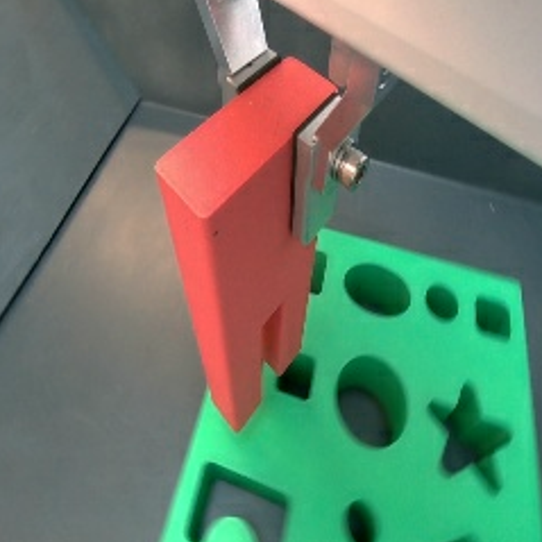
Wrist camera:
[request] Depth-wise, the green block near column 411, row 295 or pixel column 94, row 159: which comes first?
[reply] The green block near column 411, row 295 is closest.
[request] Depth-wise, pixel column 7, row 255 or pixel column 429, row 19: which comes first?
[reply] Pixel column 429, row 19 is closest.
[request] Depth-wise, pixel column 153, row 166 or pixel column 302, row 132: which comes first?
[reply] Pixel column 302, row 132 is closest.
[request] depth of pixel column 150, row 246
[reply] Somewhere near 385 millimeters.
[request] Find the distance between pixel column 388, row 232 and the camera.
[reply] I'd say 388 millimeters.
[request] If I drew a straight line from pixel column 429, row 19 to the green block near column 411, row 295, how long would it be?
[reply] It's about 250 millimeters.
